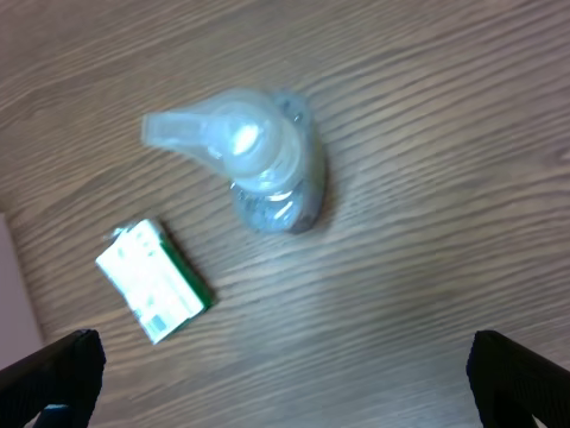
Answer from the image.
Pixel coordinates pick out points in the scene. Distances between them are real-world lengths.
From the point at (100, 117) to the point at (10, 279) it is 167 mm.
In camera coordinates, the point at (344, 148) has a depth of 307 mm.
The depth of the point at (10, 279) is 340 mm.
Along the camera's viewing axis, the point at (109, 218) is 342 mm out.
In the real scene, the point at (206, 303) and the point at (344, 148) are separated by 165 mm, point to point.
From the viewpoint of this photo, the point at (206, 303) is 302 mm away.
Depth comparison of the point at (305, 186) and the point at (100, 117): the farther is the point at (100, 117).
The z-distance from the camera to the point at (393, 37) is 303 mm.
